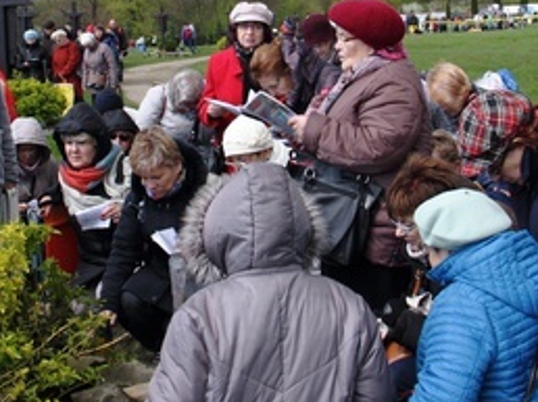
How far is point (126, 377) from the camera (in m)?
4.256
